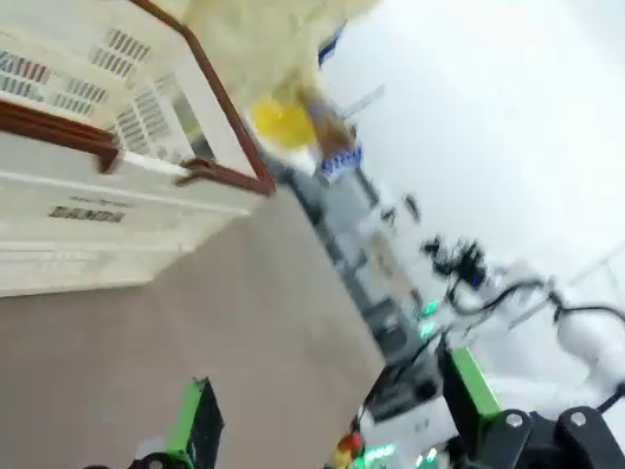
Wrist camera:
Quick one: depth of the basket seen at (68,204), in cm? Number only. 24.7
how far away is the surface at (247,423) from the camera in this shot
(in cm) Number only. 55.8
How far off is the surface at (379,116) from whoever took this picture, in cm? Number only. 399.3
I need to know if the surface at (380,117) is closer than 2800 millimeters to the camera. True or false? False
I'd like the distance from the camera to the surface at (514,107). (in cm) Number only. 353.6
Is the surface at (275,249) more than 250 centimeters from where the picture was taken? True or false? False
